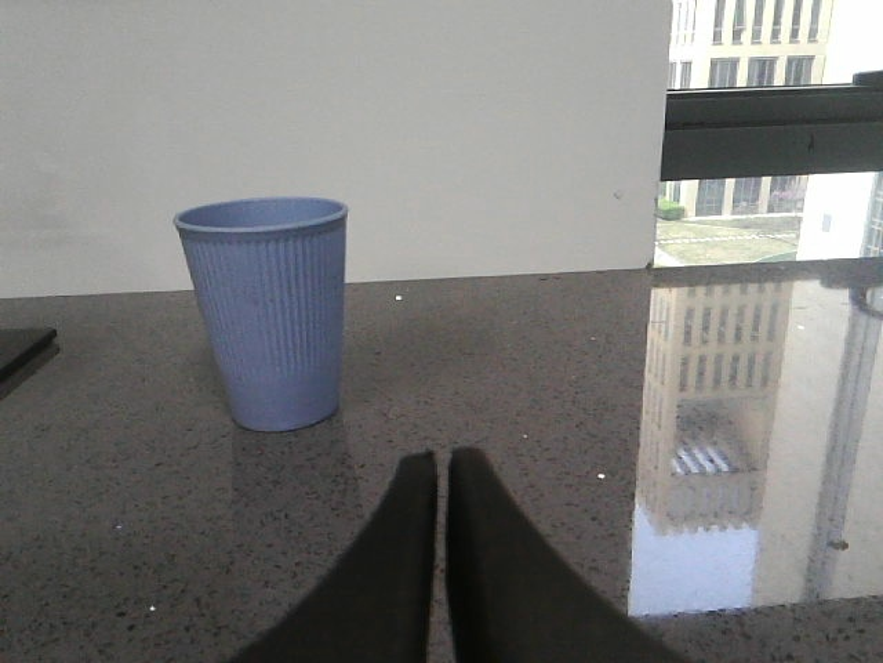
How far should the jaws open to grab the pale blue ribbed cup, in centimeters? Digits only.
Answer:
6.6
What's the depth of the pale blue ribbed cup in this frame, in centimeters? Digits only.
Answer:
29.7
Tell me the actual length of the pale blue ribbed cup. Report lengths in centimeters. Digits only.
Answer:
12.3
